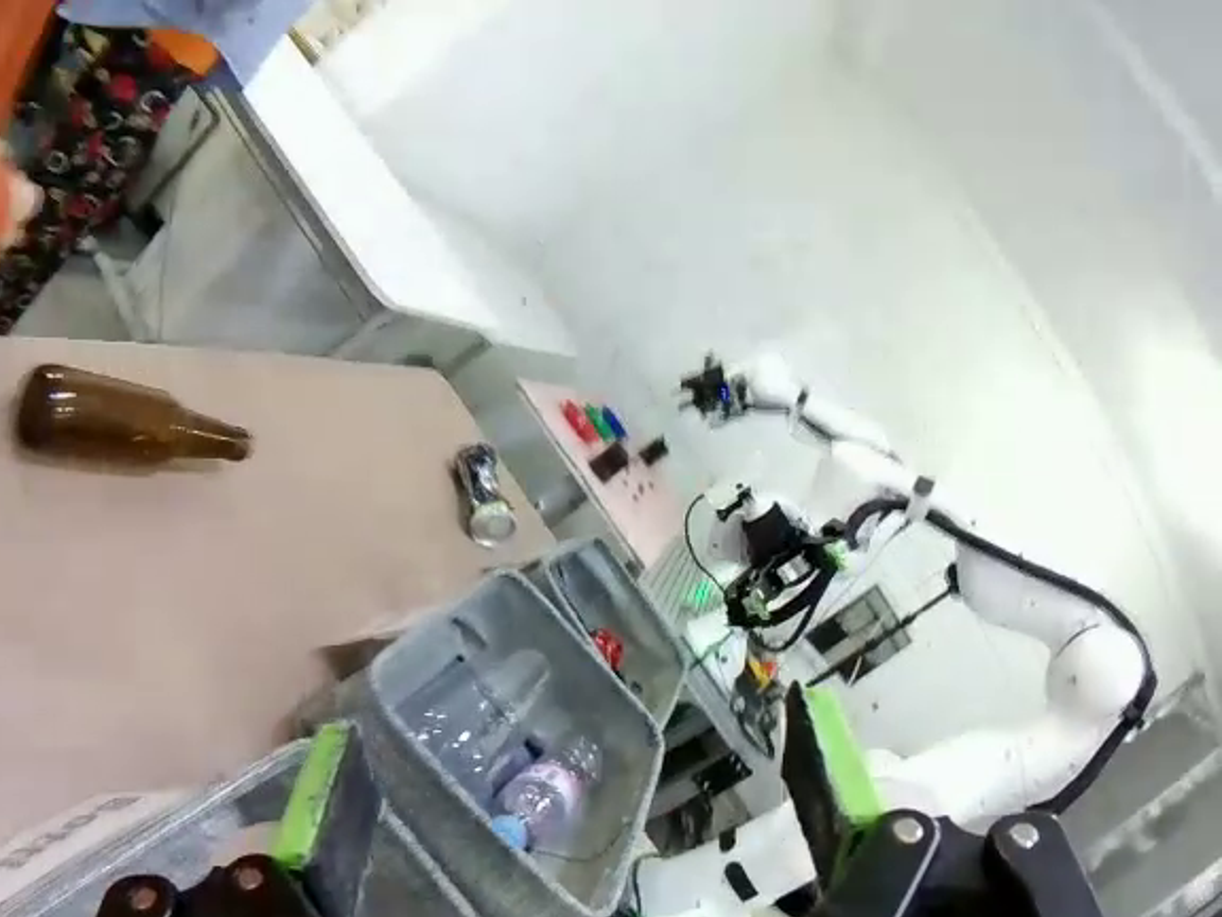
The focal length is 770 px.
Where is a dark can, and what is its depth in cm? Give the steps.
Location: (482, 493)
Edge pixels: (468, 447), (497, 545)
Apparent size = √((497 - 468)² + (545 - 447)²) = 102 px
Physical size ≈ 13.0 cm
Depth = focal length × physical size / apparent size = 770 × 13.0 / 102 = 98.1 cm
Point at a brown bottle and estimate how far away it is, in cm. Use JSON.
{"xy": [126, 419], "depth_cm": 43.8}
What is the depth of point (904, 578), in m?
2.98
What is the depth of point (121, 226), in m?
2.08
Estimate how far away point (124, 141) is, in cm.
98.2
